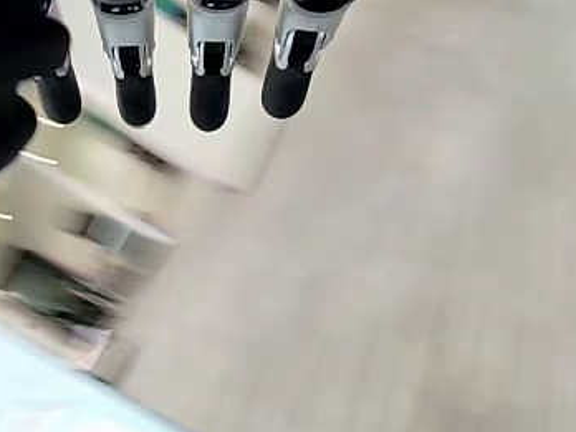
(1) Depth comparison between the point at <307, 12> and the point at <19, 53>: which is farther?
Solution: the point at <307, 12>
(2) Which sits further from the lens, the point at <30, 78> or the point at <280, 105>?
Solution: the point at <280, 105>
(3) Estimate how far from the lens the point at <267, 103> is. (in inches)
Solution: approx. 7.6 in
(4) Along the viewing direction, how far away is the point at <197, 50>, in inches?
Solution: approx. 6.7 in
(5) Distance of the point at <197, 50> relative to the point at <280, 105>, in inches?
Solution: approx. 1.4 in
